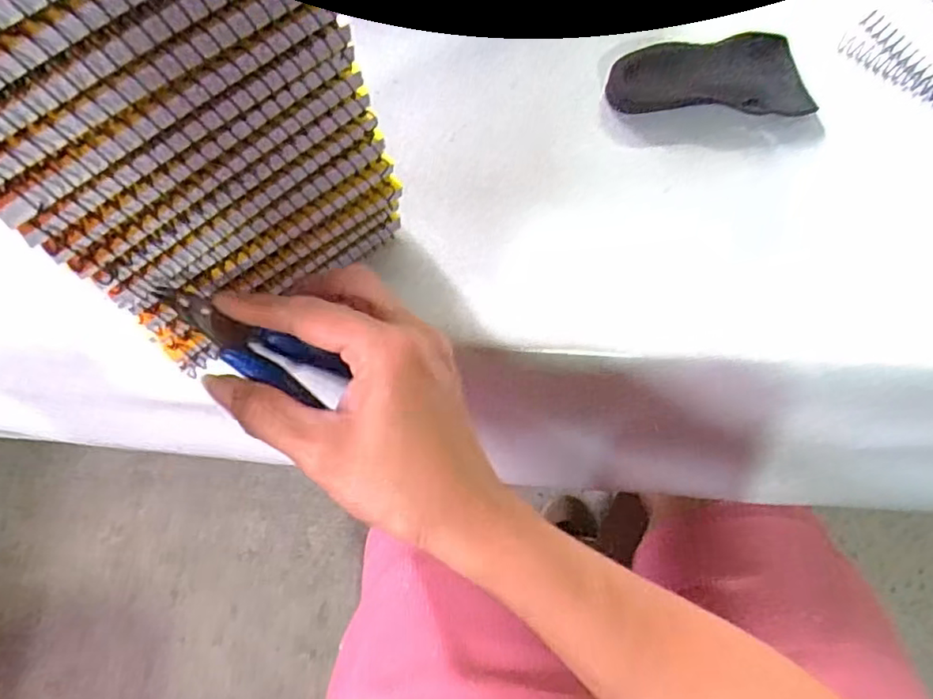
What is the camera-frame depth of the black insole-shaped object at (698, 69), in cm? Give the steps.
Opposite edges: (605, 97), (815, 101)
Physical size across the view ≈ 12.4 cm
Apparent size = √((815 - 605)² + (101 - 97)²) = 210 px
Focal length ≈ 610 px
Depth = focal length · physical size / apparent size = 610 · 12.4 / 210 = 36.0 cm
